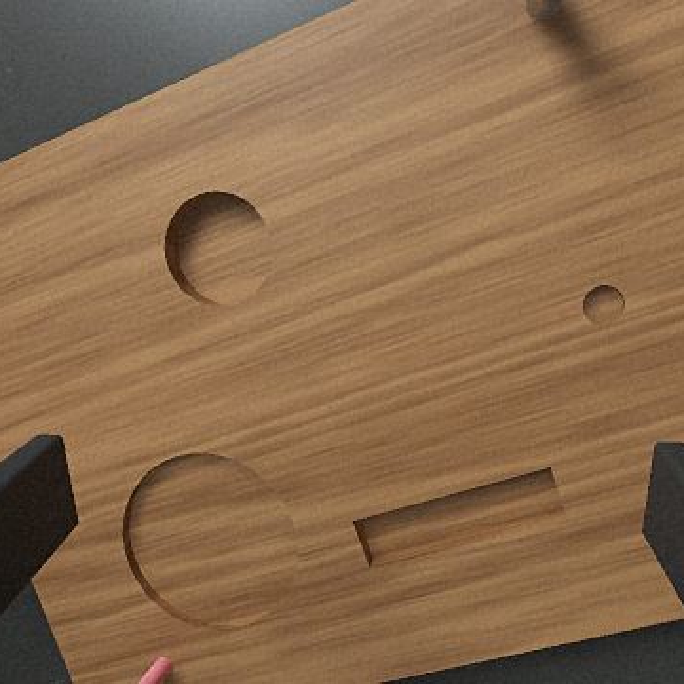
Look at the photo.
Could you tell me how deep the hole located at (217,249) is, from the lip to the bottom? Approximately 0.3 inches
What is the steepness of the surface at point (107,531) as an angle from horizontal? Approximately 0 degrees
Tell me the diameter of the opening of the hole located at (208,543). Approximately 2.0 inches
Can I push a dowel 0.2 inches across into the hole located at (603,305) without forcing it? Yes
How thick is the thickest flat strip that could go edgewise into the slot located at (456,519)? Approximately 0.5 inches
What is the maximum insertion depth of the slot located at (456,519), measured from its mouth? Approximately 0.2 inches
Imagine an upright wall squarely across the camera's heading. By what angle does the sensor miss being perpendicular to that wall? Approximately 16 degrees
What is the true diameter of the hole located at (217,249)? Approximately 1.2 inches
